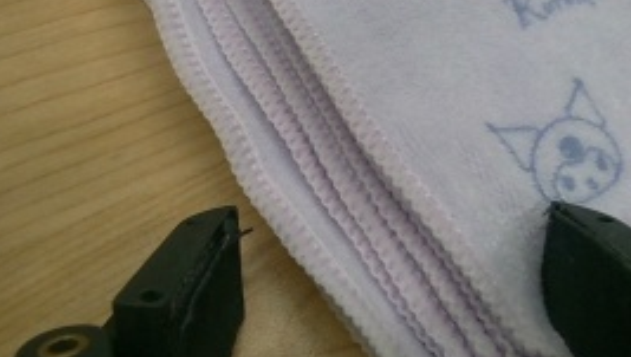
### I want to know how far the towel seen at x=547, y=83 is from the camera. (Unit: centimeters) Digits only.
9.8

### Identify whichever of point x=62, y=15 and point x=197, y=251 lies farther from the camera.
point x=62, y=15

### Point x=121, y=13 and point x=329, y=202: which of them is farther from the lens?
point x=121, y=13

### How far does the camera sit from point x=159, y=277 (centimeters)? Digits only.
7.1

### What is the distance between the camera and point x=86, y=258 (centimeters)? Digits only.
11.0

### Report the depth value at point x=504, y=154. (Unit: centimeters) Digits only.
9.2

